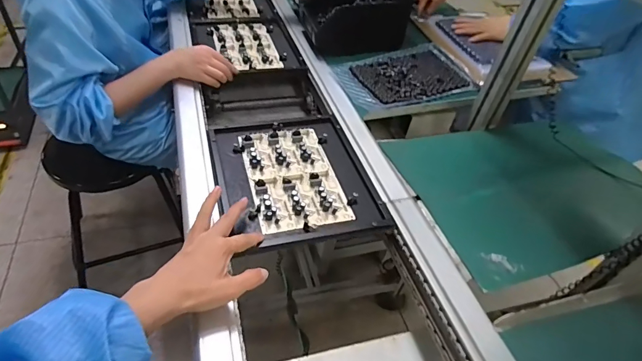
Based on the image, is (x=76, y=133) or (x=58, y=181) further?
(x=58, y=181)

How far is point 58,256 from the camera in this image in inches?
46.49

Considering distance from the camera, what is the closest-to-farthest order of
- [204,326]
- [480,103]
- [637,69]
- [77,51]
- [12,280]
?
[204,326]
[77,51]
[480,103]
[637,69]
[12,280]

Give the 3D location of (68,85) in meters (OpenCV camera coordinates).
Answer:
(-0.416, -0.156, 0.604)

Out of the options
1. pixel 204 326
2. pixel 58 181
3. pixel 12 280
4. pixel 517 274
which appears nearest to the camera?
pixel 204 326

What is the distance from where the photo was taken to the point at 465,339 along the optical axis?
461 mm

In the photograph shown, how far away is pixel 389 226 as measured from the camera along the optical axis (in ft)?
1.840

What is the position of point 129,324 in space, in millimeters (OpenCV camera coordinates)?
(-176, 132, 350)

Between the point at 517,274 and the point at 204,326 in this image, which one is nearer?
the point at 204,326

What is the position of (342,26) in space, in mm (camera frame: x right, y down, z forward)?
(45, -332, 827)

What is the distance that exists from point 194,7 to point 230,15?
0.295 ft

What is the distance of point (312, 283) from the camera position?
112.6 centimetres

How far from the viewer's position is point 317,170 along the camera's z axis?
0.610 m

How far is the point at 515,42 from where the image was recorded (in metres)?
0.650

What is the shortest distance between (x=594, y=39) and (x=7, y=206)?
1.699 metres

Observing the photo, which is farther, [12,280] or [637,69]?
[12,280]

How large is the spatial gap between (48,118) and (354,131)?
526 mm

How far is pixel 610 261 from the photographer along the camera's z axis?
57.5 cm

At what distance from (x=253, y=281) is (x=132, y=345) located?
0.134 meters

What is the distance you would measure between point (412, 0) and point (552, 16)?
30.1 centimetres

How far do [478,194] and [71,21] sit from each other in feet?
2.281

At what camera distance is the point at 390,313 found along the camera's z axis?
1.181 meters

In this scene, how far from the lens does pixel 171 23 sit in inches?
33.51
